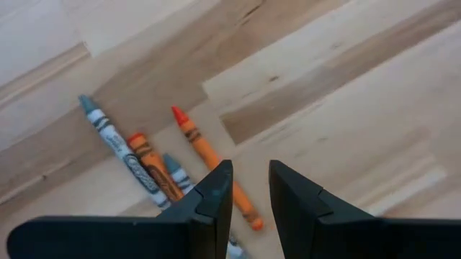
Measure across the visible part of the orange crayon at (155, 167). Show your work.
Real span ≈ 1.0 cm
Endpoints: (148, 172), (163, 162)
Span in pixels = √((163 - 148)² + (172 - 162)²) = 18 px
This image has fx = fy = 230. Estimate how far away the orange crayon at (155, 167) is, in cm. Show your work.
Depth = focal length · real span / span in pixels = 230 · 1.0 / 18 = 12.8 cm
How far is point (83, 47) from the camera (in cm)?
13.4
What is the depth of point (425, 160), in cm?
15.4
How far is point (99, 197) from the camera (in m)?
0.143
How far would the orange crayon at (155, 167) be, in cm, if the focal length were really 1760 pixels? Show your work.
Depth = focal length · real span / span in pixels = 1760 · 1.0 / 18 = 97.8 cm
